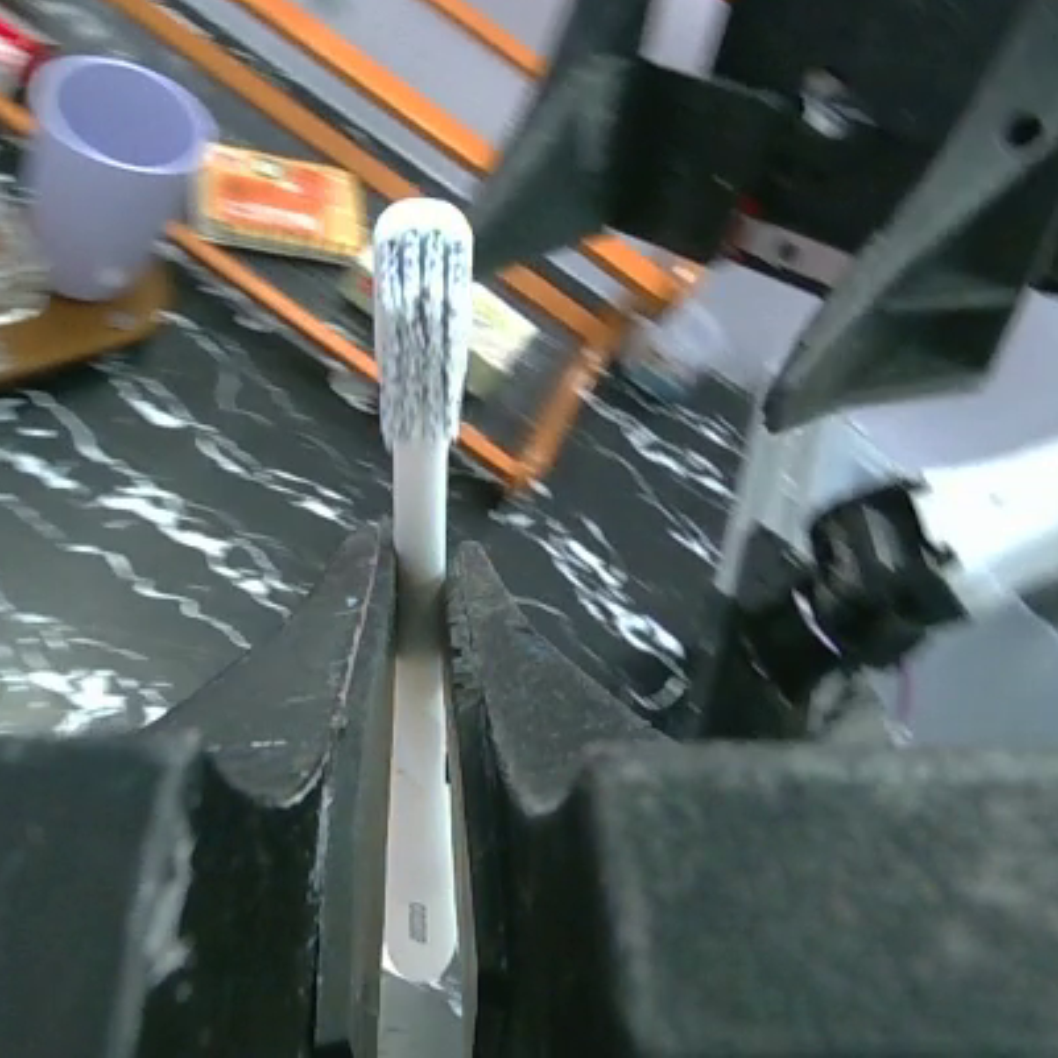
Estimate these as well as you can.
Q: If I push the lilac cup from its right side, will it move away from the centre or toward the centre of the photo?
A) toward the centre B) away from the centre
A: B)
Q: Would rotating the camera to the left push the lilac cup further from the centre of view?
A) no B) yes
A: A)
